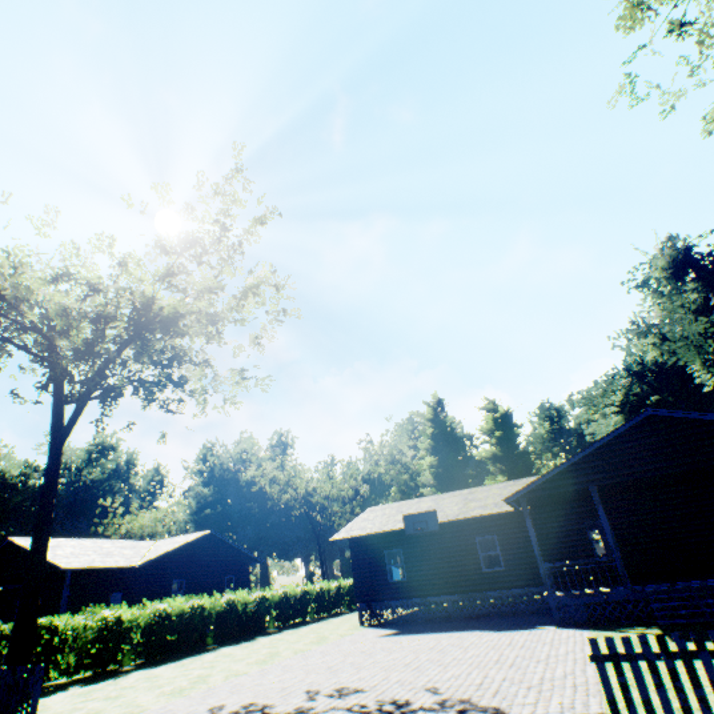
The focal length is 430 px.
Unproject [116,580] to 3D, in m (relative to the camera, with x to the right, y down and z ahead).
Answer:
(-15.44, 14.38, 25.71)

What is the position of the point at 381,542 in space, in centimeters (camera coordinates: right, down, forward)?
(133, 1046, 2325)

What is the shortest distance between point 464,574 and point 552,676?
12.7m

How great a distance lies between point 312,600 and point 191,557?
9.57m

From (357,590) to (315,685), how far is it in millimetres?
13237

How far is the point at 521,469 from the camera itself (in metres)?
56.7

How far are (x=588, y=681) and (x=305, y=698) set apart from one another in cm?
601

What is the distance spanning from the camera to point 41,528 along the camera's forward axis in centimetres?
1435

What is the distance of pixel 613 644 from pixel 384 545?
1887 cm

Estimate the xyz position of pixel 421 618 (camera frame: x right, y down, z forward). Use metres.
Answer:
(3.43, 14.17, 22.27)

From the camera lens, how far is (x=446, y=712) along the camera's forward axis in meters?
7.41

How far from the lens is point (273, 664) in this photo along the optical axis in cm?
1393

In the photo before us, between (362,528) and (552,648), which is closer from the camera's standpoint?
(552,648)

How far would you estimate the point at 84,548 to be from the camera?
81.2ft

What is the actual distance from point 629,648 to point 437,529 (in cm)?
1614

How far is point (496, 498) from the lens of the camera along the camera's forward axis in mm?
22884

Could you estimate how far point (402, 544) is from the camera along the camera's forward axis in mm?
22755

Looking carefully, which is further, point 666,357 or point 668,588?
point 666,357

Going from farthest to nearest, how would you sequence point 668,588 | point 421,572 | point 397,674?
point 421,572 > point 668,588 > point 397,674

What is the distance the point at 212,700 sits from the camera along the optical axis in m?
10.0

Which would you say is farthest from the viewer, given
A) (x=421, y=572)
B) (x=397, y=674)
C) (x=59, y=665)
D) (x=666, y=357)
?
(x=666, y=357)

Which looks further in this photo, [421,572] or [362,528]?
[362,528]

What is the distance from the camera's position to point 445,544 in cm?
2188
